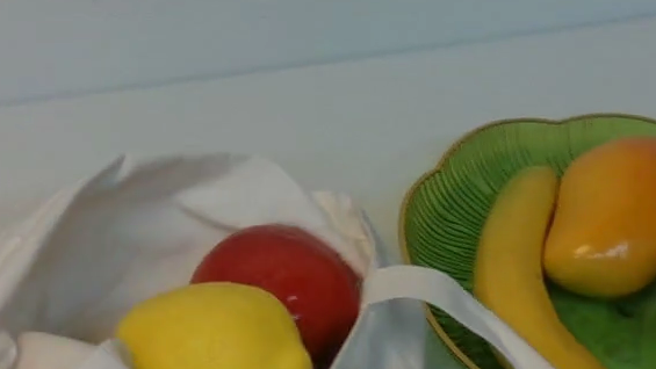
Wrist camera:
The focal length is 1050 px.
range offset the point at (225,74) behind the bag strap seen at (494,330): 27.8 cm
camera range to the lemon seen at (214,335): 38.7 cm
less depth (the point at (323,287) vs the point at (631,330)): the point at (323,287)
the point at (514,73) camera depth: 72.2 cm
